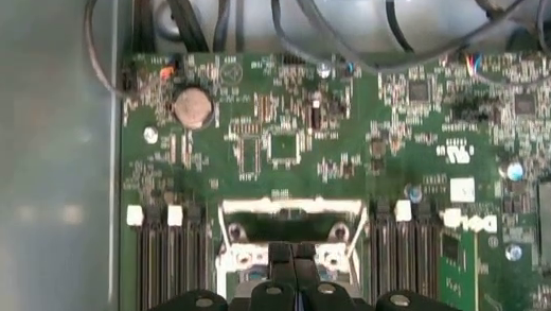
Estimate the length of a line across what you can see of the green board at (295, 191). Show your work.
Real size ≈ 22.4 cm
Edge pixels: (121, 186), (537, 198)
Apparent size = √((537 - 121)² + (198 - 186)²) = 416 px
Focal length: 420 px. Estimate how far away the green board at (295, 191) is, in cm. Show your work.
Depth = focal length × real size / apparent size = 420 × 22.4 / 416 = 22.6 cm
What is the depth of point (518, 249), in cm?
22.1
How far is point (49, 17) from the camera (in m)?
0.16
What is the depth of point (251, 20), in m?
0.25
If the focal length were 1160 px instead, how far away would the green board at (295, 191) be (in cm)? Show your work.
Depth = focal length × real size / apparent size = 1160 × 22.4 / 416 = 62.5 cm
